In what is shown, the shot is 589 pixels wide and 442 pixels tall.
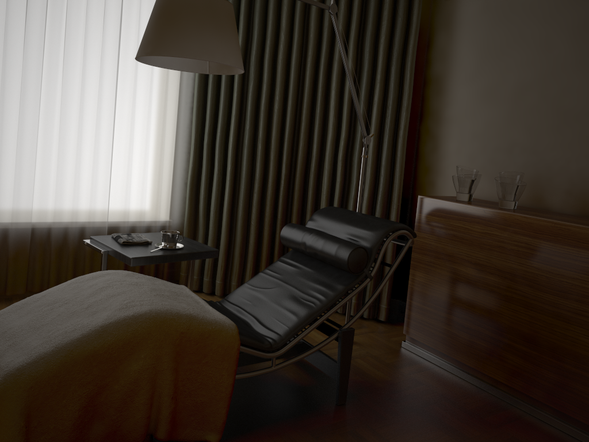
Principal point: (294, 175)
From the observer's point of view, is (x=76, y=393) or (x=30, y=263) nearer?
(x=76, y=393)

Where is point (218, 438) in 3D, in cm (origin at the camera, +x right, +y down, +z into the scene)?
(-27, 95, 185)

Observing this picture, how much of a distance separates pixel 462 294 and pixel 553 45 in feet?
4.67

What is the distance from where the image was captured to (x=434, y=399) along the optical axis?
7.80 feet

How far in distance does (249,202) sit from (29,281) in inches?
58.5

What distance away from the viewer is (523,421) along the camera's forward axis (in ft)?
7.38

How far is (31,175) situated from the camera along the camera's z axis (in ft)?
10.2

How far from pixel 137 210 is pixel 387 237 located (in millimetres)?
1934

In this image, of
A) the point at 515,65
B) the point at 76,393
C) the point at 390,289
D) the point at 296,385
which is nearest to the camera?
the point at 76,393

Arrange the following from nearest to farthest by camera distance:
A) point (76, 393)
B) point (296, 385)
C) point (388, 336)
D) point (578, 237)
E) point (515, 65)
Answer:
point (76, 393)
point (578, 237)
point (296, 385)
point (515, 65)
point (388, 336)

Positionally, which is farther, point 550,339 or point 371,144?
point 371,144

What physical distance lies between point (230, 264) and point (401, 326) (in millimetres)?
1238

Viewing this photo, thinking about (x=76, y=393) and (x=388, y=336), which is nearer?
(x=76, y=393)

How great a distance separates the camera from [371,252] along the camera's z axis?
232cm

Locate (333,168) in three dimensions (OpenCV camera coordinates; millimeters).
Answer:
(265, -47, 3472)

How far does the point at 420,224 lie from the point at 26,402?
208 centimetres

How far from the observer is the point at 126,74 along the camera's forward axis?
3.40m

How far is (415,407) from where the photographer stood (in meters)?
2.28

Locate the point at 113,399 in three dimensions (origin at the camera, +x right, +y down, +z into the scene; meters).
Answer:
(-0.60, 0.74, 1.67)

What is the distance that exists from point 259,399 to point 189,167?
72.4 inches

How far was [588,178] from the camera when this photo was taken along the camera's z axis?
2.56m

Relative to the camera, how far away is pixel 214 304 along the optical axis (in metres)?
2.41

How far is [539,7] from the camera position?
2813 millimetres
